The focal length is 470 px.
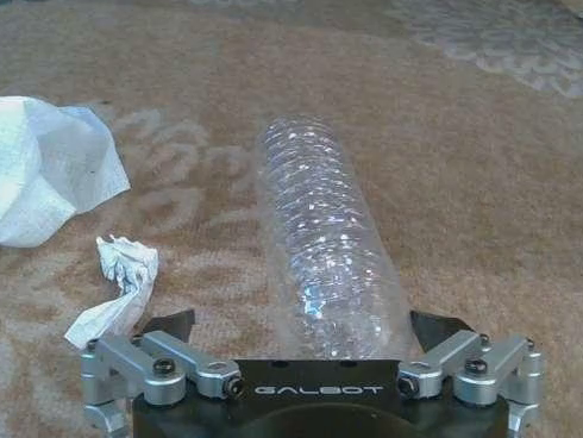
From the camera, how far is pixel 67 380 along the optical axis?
8.30 inches

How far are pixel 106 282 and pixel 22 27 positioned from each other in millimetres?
385

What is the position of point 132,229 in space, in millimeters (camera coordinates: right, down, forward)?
(-99, 6, 288)

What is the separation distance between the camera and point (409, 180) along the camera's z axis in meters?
0.367

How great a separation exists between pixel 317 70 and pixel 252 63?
0.226 feet

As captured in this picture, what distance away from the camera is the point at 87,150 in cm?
28.4

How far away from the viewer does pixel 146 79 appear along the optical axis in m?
0.436

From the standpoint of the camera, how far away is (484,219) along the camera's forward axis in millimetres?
340

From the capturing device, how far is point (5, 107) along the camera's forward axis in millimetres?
261

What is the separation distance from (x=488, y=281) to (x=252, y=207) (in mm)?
159

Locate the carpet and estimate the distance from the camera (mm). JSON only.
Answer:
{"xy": [524, 198], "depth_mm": 368}

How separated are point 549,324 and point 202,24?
0.485m

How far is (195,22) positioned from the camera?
0.562 metres

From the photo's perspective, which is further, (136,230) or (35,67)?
(35,67)

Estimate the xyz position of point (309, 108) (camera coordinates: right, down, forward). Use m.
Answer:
(0.017, -0.102, 0.433)

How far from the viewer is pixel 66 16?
529 millimetres

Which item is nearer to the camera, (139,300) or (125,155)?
(139,300)

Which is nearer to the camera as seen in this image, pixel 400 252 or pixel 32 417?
pixel 32 417

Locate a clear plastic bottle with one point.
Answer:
[327, 238]
